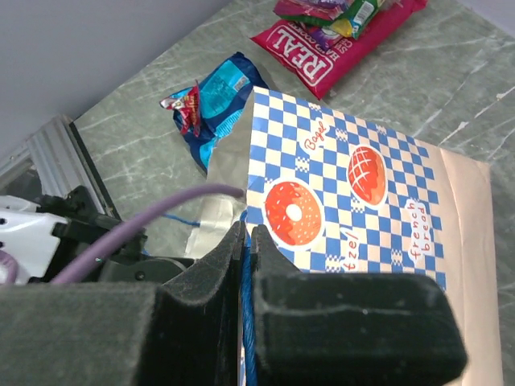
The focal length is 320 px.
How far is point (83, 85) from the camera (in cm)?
65.5
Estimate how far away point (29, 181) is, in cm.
65.8
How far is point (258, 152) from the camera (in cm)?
22.1
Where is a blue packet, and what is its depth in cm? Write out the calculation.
Position in the image: (226, 88)
Edges: (184, 135), (265, 83)
Size in the image = √((265 - 184)² + (135 - 83)²) = 96 px
True size ≈ 16.3 cm
Distance = focal length × true size / size in the image = 320 × 16.3 / 96 = 54.3 cm
